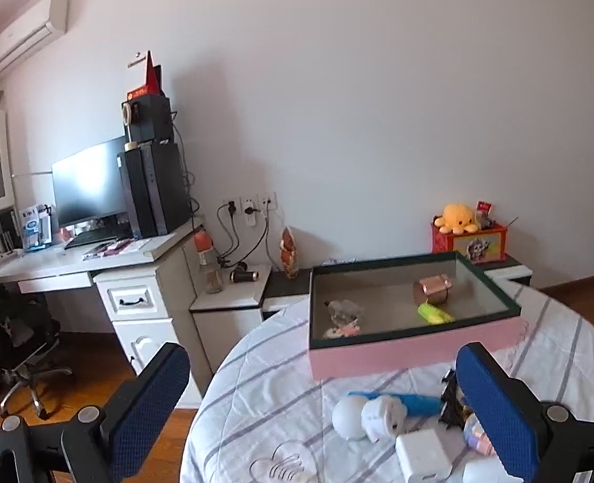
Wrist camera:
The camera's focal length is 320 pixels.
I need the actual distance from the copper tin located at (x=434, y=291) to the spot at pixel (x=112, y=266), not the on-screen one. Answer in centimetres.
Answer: approx 105.9cm
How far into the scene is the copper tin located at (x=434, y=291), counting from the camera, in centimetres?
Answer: Around 46.5cm.
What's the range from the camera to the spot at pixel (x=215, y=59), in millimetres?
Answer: The camera is 1326mm from the spot at pixel (x=215, y=59).
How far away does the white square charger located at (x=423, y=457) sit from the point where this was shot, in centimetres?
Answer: I'd estimate 21.4cm.
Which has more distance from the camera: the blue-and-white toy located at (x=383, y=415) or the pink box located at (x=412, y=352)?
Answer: The pink box is further.
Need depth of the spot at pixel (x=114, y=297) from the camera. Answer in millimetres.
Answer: I'd estimate 1066mm.
